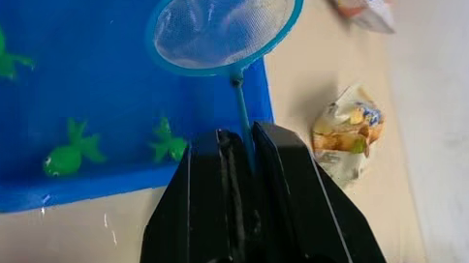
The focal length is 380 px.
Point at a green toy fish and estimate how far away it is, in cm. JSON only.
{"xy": [64, 160], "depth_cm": 22.9}
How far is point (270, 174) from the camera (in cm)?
7.1
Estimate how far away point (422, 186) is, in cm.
66.4
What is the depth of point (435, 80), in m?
0.623
